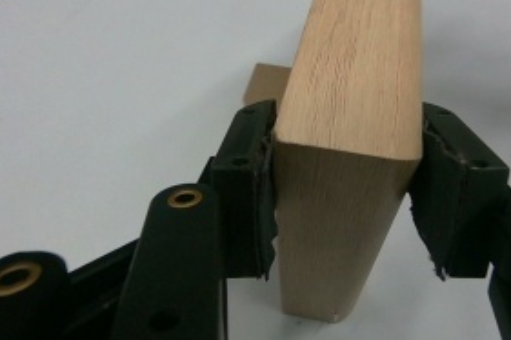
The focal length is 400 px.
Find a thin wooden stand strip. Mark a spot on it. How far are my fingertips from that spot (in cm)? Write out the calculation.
Where the fingertips would meet: at (339, 148), depth ≈ 11.4 cm
Thin wooden stand strip: at (346, 131), depth ≈ 7.6 cm
Forward = object depth - fingertip depth = 7.6 - 11.4 = -3.8 cm
Right of the fingertips ≈ -0.2 cm
Down from the fingertips ≈ -0.6 cm
Straight-line distance = √(forward² + right² + down²) = √((-3.8)² + (-0.2)² + (-0.6)²) = 3.9 cm
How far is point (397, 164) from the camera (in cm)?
7.4
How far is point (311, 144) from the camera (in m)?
0.074
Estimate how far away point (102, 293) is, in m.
0.064
